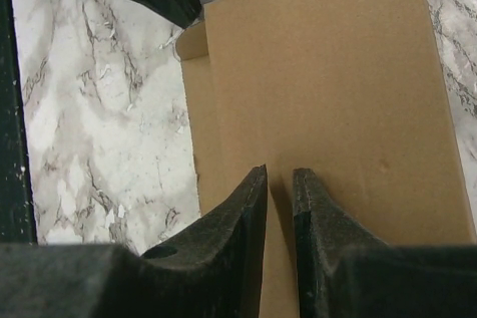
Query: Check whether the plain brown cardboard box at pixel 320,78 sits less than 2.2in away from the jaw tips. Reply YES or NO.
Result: YES
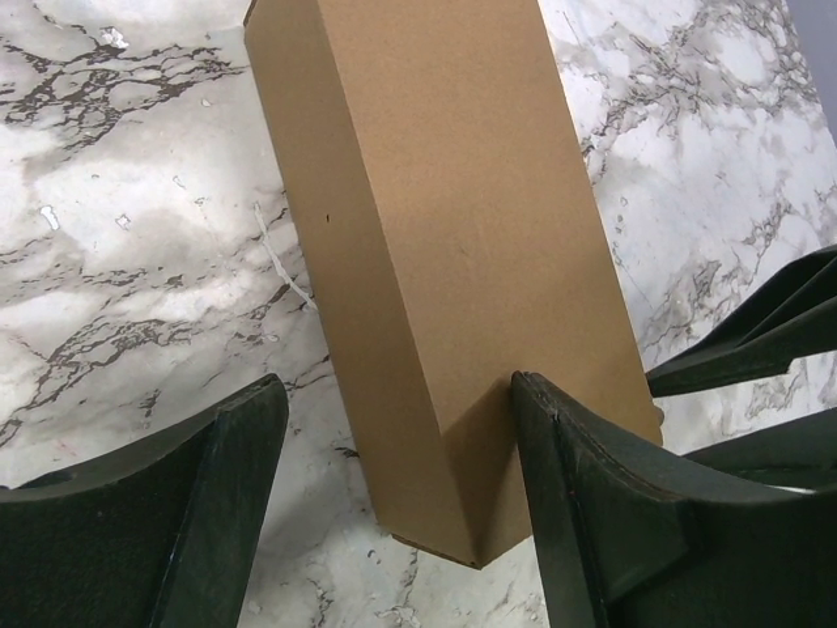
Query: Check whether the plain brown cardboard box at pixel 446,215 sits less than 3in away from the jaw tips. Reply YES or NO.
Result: YES
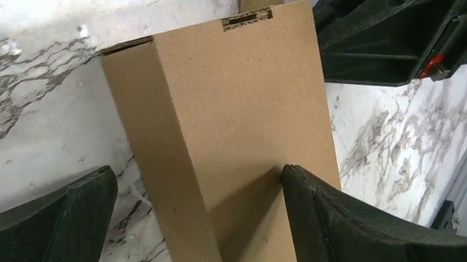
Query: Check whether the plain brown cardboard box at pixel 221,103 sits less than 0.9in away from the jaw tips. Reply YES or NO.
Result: NO
